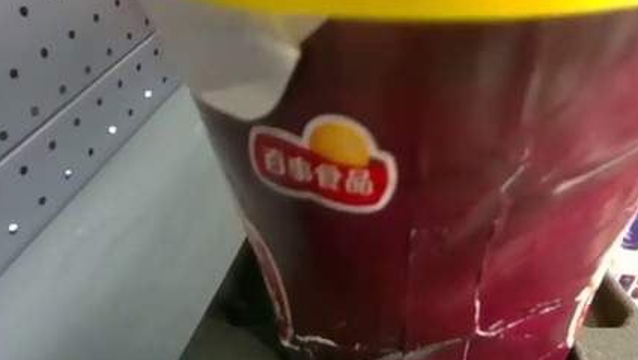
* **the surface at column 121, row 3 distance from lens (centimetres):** 38.5
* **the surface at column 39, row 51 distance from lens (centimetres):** 32.2
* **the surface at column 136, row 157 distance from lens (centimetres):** 38.0
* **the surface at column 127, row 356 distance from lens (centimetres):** 24.7
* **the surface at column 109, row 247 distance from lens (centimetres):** 30.8
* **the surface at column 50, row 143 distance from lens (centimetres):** 34.0
